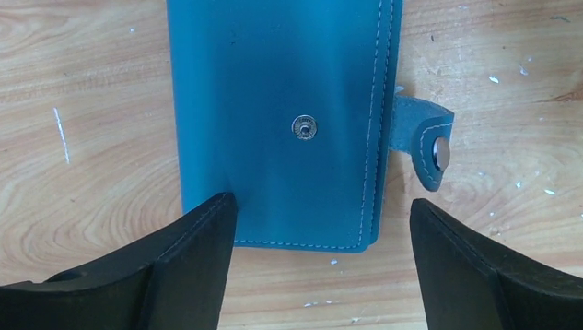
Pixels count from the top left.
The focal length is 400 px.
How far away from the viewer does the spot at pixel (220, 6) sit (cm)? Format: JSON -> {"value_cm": 12.8}
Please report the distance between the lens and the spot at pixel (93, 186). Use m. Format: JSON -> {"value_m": 0.174}
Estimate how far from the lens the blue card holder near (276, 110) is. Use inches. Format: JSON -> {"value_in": 5.4}
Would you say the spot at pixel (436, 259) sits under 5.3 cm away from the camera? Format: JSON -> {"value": false}
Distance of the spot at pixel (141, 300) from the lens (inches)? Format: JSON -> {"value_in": 3.0}
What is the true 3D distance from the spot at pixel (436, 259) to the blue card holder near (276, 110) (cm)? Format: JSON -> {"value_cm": 7.0}
